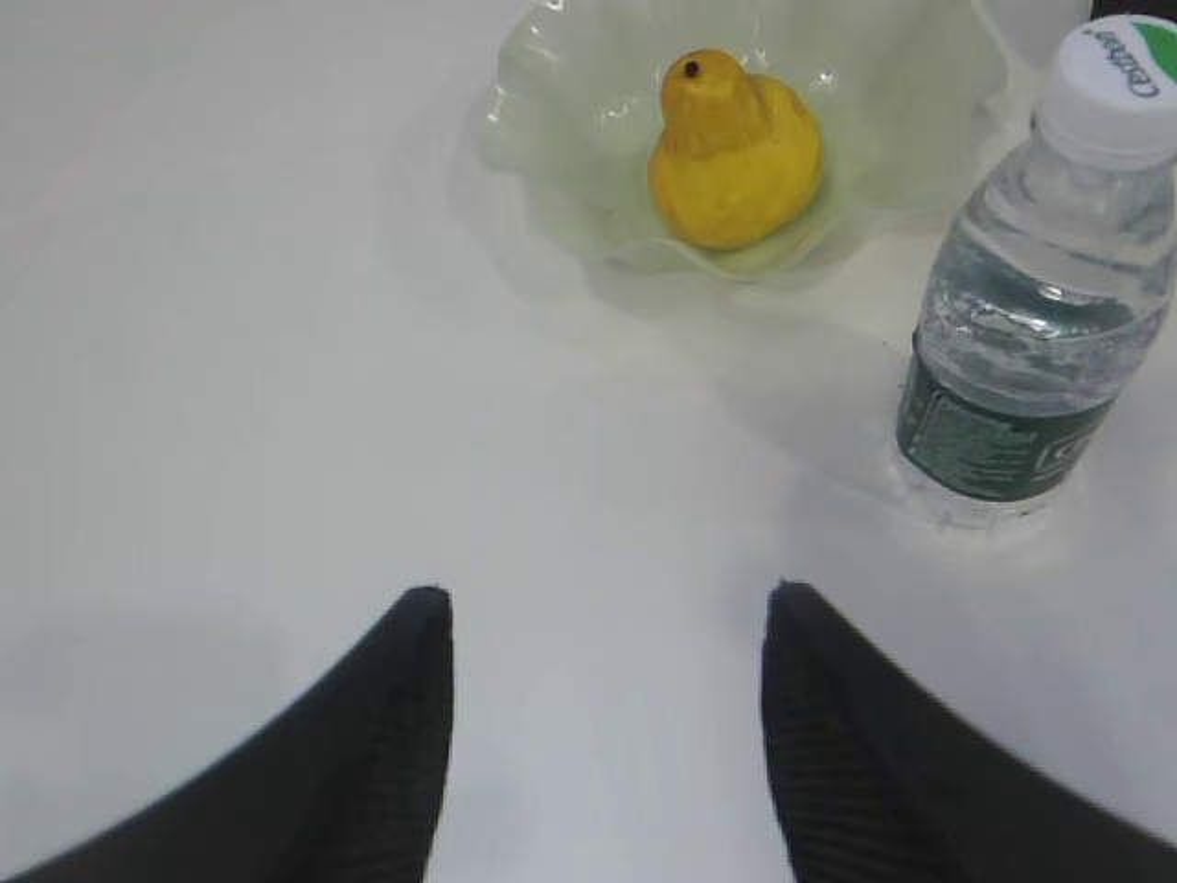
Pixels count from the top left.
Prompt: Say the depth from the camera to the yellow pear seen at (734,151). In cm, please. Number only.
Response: 36.0

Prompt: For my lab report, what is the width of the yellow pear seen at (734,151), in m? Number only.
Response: 0.070

